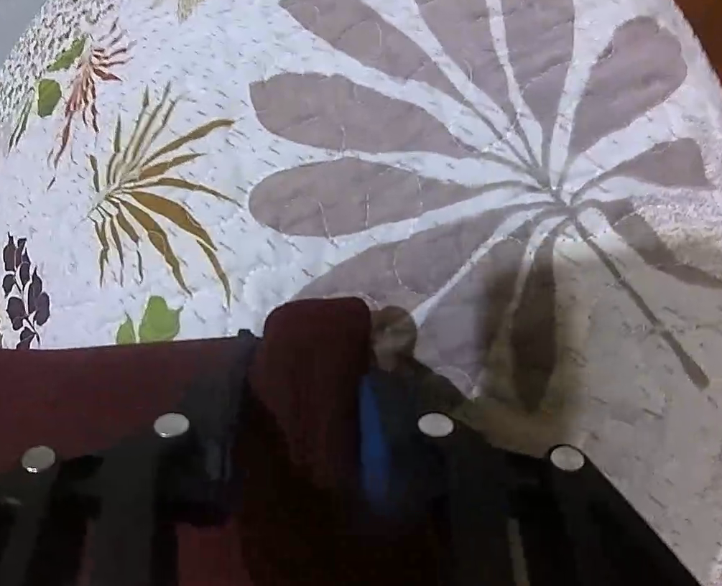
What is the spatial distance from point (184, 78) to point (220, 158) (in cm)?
5.2

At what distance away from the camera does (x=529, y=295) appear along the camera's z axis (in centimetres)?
11.0

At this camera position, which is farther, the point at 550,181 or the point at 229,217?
the point at 229,217

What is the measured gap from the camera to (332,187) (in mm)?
133

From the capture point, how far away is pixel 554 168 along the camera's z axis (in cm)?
11.0

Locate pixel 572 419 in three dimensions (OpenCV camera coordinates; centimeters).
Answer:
(5.5, 3.4, 10.2)

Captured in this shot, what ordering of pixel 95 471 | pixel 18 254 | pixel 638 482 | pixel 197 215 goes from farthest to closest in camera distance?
pixel 18 254 > pixel 197 215 > pixel 638 482 > pixel 95 471

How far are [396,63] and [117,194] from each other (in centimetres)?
13.6

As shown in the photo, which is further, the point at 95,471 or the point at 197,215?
the point at 197,215

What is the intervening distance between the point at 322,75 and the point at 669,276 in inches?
4.97

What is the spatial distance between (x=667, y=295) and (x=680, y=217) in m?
0.021

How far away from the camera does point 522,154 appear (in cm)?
11.3

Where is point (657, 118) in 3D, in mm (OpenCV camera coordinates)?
(87, -45, 97)

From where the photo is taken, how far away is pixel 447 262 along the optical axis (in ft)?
0.390

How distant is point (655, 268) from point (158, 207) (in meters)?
0.175

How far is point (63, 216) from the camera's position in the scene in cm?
19.7

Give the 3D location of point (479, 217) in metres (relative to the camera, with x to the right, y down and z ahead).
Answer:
(0.033, -0.020, 0.117)

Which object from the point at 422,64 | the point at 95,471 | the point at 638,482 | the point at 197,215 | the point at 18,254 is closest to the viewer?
the point at 95,471

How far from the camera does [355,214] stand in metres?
0.130

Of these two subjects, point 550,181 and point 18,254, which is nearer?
point 550,181

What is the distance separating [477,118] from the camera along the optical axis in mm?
119

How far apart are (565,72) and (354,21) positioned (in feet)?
0.251

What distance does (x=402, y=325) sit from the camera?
122mm
